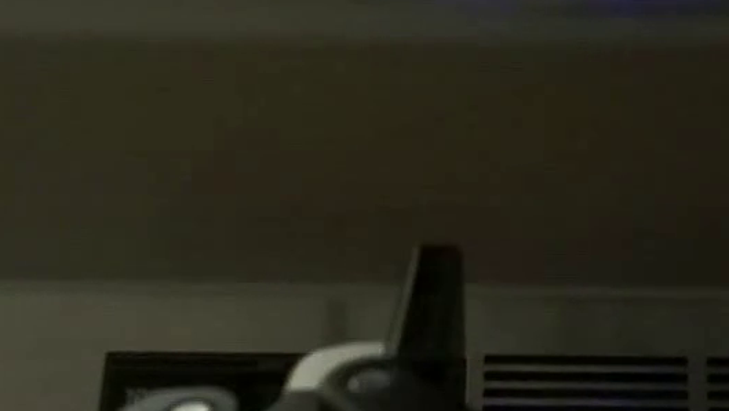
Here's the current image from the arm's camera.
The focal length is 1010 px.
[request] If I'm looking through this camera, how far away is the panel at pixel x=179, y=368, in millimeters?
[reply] Approximately 431 millimeters
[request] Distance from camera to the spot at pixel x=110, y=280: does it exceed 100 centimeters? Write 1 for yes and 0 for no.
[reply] 0
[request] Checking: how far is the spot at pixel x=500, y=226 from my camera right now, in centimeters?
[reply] Approximately 37.6 centimeters
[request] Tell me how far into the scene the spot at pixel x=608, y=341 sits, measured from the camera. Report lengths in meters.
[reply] Approximately 0.397 meters
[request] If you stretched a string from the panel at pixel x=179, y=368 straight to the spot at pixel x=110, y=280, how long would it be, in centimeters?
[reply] Approximately 4.6 centimeters
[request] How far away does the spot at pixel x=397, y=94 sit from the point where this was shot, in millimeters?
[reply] Approximately 326 millimeters
